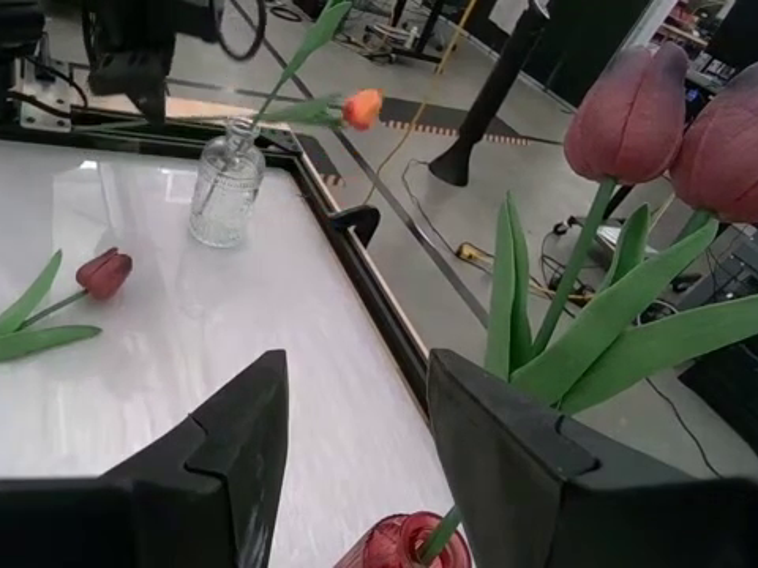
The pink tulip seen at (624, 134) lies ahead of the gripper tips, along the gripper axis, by 0.068 metres.
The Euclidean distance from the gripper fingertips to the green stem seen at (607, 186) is 0.120 metres.
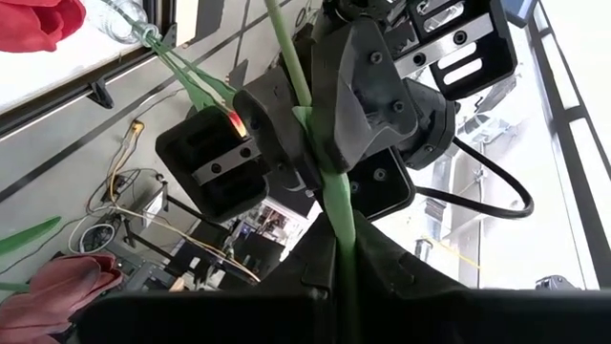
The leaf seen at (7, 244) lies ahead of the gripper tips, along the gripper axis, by 0.074 metres.
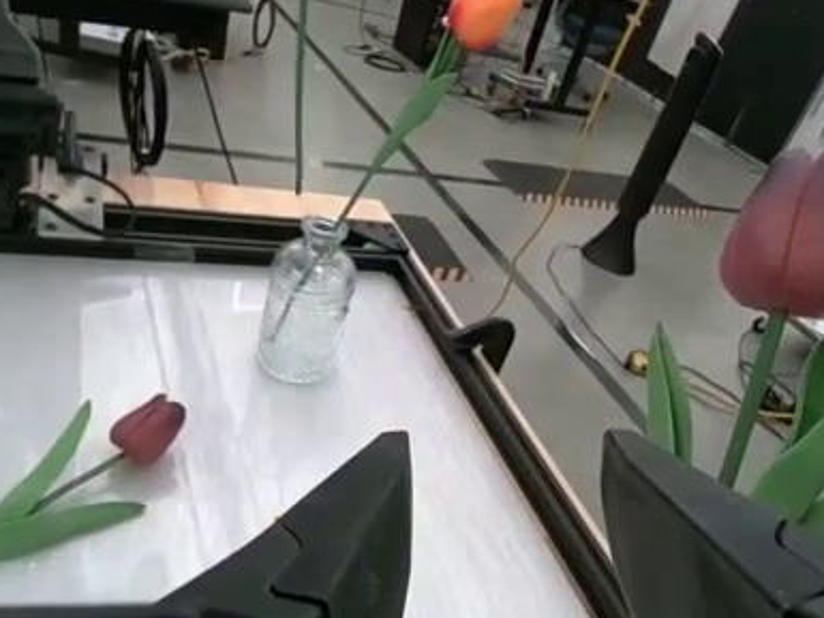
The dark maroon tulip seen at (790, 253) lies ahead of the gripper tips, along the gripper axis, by 0.074 metres.
